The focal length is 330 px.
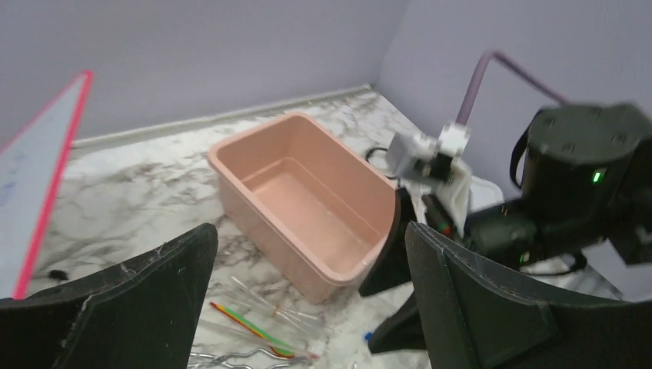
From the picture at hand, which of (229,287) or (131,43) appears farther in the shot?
(131,43)

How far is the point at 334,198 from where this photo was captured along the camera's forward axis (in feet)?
2.133

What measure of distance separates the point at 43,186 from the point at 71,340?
31.8 cm

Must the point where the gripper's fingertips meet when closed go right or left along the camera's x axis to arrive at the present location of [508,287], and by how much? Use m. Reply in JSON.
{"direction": "right", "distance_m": 0.048}

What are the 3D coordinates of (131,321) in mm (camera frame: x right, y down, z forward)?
(-49, 33, 82)

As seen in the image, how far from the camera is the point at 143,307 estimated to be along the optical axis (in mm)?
87

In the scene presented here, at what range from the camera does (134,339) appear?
0.271 feet

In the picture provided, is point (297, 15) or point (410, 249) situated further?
point (297, 15)

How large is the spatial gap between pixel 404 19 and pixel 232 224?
73.8 cm

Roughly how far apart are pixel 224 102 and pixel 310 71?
238mm

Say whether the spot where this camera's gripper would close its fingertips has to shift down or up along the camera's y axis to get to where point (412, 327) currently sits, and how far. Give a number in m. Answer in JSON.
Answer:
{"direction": "down", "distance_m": 0.093}

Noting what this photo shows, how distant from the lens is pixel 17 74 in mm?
493

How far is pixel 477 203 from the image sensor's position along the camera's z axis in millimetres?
787

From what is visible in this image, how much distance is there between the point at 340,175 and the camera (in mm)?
617

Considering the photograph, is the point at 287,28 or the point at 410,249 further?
the point at 287,28

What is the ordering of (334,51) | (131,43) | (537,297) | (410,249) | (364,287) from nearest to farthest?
(537,297)
(410,249)
(364,287)
(131,43)
(334,51)

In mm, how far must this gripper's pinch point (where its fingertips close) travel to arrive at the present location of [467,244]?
148

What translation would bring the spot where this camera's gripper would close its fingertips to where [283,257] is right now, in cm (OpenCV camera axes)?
(-6.1, 8.4, 35.0)

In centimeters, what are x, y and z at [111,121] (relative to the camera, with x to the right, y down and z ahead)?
(-41.7, -12.8, 63.3)

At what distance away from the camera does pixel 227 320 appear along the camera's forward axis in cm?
48.6

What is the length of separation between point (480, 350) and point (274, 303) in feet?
1.570

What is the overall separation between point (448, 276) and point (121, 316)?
0.088 metres

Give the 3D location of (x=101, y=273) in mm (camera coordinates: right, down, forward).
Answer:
(-60, 22, 87)

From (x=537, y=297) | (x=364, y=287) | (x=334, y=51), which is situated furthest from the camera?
(x=334, y=51)

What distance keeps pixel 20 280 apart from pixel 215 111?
1.917ft

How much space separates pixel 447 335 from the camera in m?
0.101

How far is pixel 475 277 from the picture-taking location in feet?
0.279
